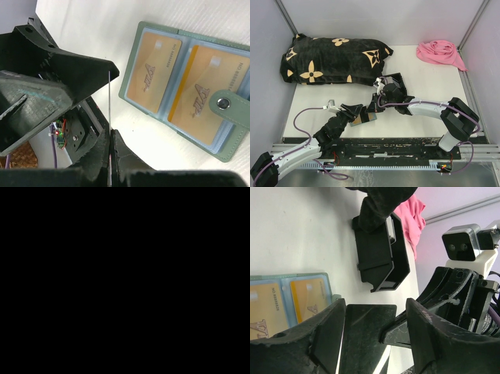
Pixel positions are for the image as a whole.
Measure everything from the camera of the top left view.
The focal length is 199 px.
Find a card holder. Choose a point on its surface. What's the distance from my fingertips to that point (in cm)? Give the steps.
Where the fingertips would meet: pixel (109, 133), depth ≈ 15.0 cm
Card holder: pixel (241, 111), depth ≈ 15.6 cm
Forward = object depth - fingertip depth = 15.6 - 15.0 = 0.6 cm
Right of the fingertips ≈ 10.4 cm
Down from the fingertips ≈ -1.6 cm
Total distance = sqrt(forward^2 + right^2 + down^2) = sqrt(0.6^2 + 10.4^2 + (-1.6)^2) = 10.5 cm
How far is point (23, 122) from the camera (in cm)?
14.9
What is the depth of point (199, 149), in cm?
20.9
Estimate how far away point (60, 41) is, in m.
0.43
